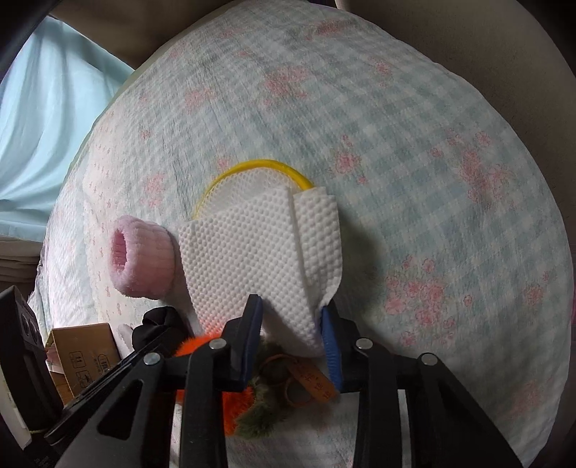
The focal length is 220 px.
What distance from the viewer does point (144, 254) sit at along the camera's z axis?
0.141 m

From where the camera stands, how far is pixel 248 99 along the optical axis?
0.542 feet

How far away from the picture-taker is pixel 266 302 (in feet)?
0.386

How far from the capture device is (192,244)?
0.137 m

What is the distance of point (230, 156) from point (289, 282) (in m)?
0.117

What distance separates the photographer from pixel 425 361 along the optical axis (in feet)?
0.202

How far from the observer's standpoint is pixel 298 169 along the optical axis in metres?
0.142

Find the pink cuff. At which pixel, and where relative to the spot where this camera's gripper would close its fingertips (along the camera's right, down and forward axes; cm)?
(140, 259), offset (-11.2, -2.7, 0.9)

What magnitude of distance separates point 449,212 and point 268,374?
0.479 ft

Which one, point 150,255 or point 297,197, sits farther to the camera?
point 150,255

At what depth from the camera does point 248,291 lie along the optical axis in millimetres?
122

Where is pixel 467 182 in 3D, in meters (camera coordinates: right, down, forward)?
(0.113, -0.041, 0.100)

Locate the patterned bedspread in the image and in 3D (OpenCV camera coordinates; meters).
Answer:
(396, 144), at (0.070, -0.067, 0.120)

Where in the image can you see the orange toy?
(234,403)

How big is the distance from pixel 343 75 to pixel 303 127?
0.063 meters

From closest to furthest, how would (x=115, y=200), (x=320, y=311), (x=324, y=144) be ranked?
(x=320, y=311), (x=324, y=144), (x=115, y=200)

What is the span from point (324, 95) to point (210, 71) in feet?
0.541

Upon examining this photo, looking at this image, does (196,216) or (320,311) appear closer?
(320,311)

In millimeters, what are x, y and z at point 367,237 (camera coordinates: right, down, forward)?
(47, -6, 124)

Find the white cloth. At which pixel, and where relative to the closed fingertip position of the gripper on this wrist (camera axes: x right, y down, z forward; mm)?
(252, 252), offset (-21, -33, -9)

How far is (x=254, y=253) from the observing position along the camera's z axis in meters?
0.120
